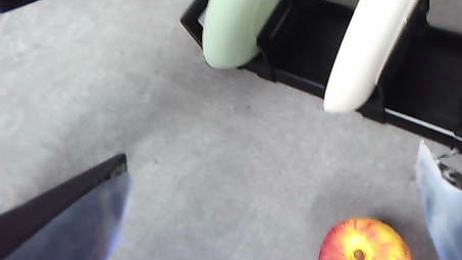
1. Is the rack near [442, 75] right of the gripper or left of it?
right
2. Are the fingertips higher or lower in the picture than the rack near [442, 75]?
lower
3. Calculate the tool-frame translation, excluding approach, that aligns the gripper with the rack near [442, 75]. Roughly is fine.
right: 7 inches; down: 4 inches
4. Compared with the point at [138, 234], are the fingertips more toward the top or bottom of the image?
top
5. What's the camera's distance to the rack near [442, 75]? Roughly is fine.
approx. 18 inches
